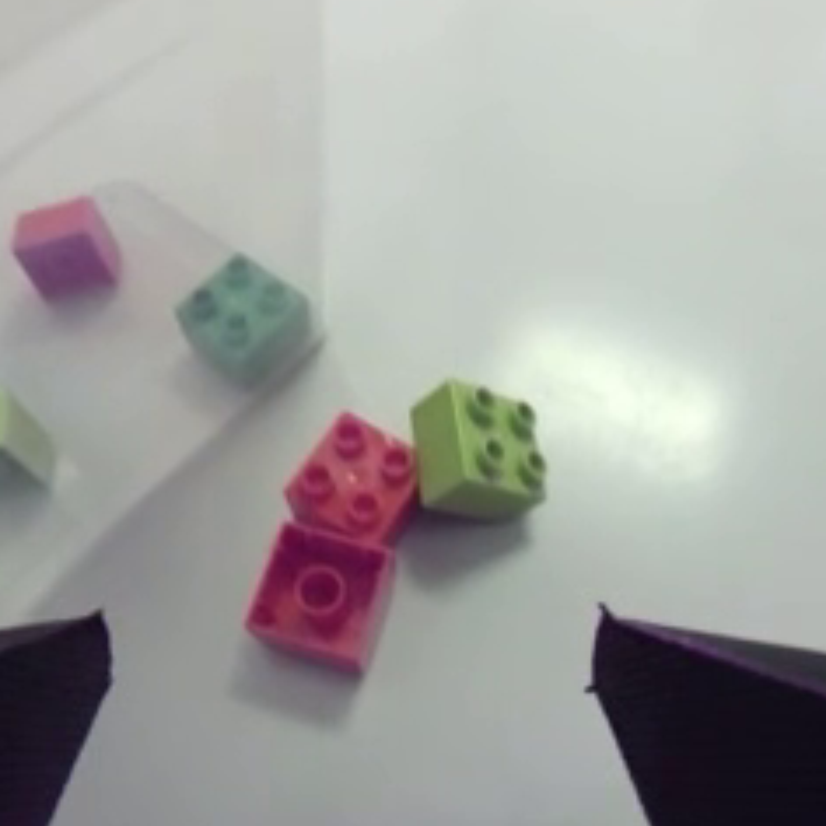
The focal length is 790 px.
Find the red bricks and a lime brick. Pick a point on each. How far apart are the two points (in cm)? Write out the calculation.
Red bricks: pixel (323, 593), depth ~ 21.3 cm
Lime brick: pixel (481, 446), depth ~ 20.7 cm
Gap in the image plane ~ 5.8 cm
Depth gap = 21.3 - 20.7 = 0.6 cm
Distance = sqrt(gap in the image plane**2 + depth gap**2) = sqrt(5.8**2 + 0.6**2) = 5.8 cm
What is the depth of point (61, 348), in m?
0.181
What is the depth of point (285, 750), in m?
0.208
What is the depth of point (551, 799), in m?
0.193
